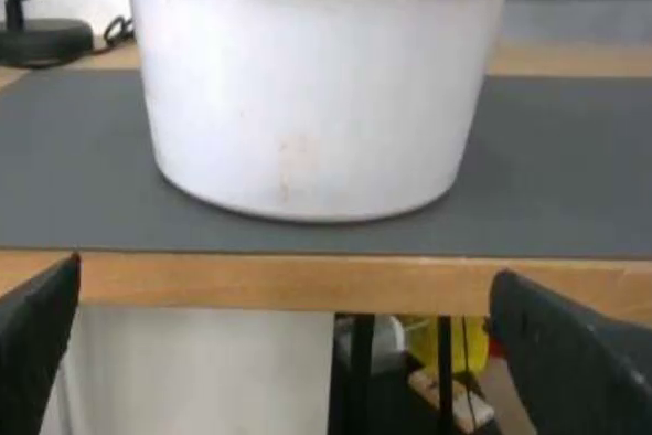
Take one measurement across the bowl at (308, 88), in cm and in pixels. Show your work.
Physical span: about 18.5 cm
Opposite edges: (143, 88), (480, 88)
Span in the image = 480 - 143 = 337 px
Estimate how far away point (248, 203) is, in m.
0.29
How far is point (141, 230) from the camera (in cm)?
29.3
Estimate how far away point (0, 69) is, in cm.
62.8
